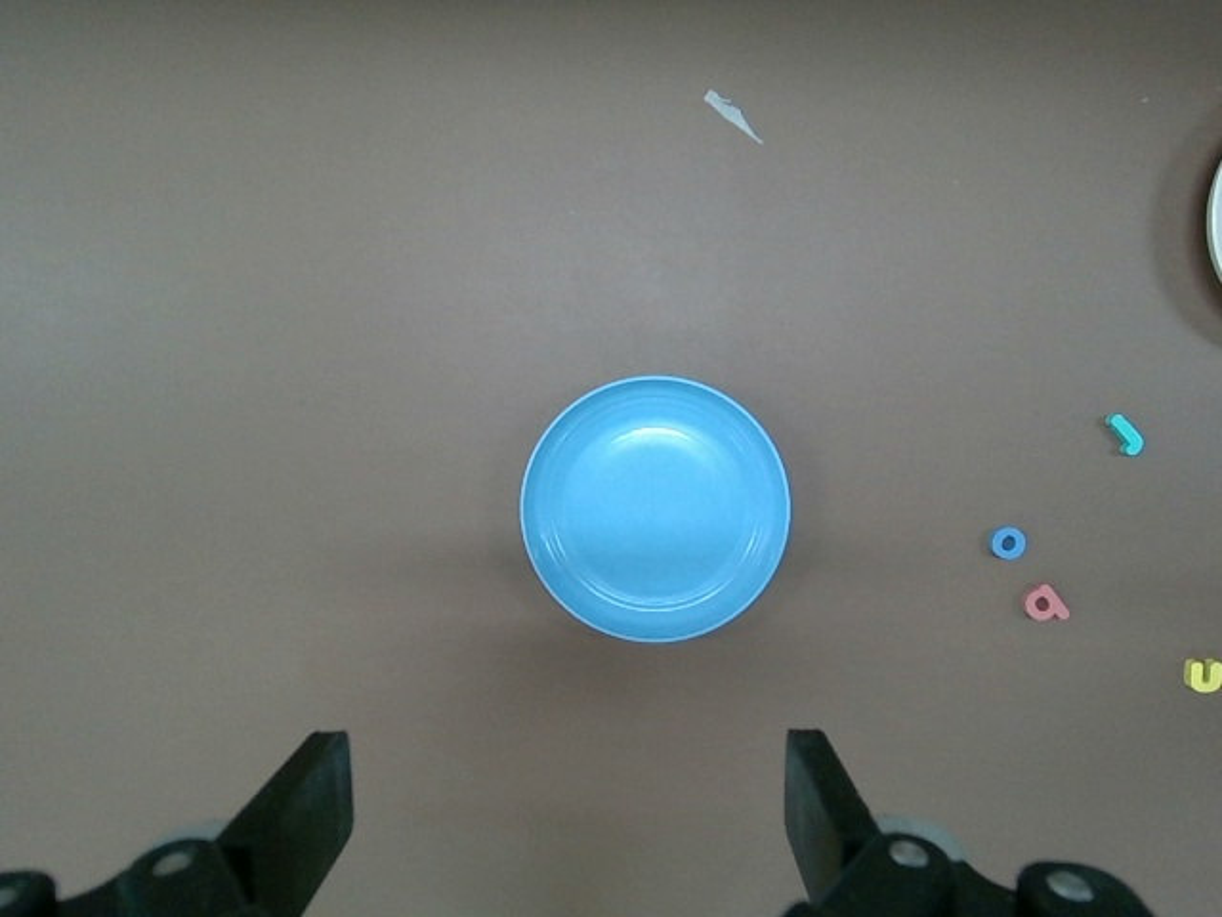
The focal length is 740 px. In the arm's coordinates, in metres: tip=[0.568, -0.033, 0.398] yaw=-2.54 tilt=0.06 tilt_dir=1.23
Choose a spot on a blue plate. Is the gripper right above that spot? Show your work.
Blue plate: pixel (655, 488)
Spot straight below the gripper: (629, 484)
Offset right in the picture ≈ 0.019 m
Offset up in the picture ≈ -0.004 m
Picture right, in the arm's axes = (cos(yaw), sin(yaw)) = (cos(-2.54), sin(-2.54)) = (-0.824, -0.566)
Picture up, in the arm's axes = (-sin(yaw), cos(yaw)) = (0.566, -0.824)
Move = offset right × picture right + offset up × picture up = 0.019 × (-0.824, -0.566) + (-0.004) × (0.566, -0.824) = (-0.018, -0.007) m
New position = tip + move = (0.568, -0.033) + (-0.018, -0.007) = (0.550, -0.040) m
Distance to move = √((-0.018)² + (-0.007)²) = 0.019 m
Lined up (within 0.02 m)? 0.019 < 0.02, so yes
